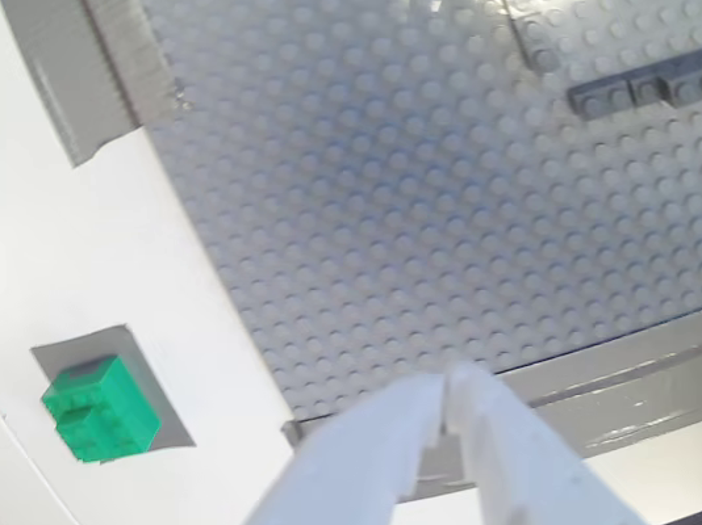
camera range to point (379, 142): 20.2 cm
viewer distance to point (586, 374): 22.6 cm
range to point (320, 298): 22.5 cm
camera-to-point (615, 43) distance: 17.9 cm
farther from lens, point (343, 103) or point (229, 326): Point (229, 326)
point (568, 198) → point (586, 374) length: 6.2 cm
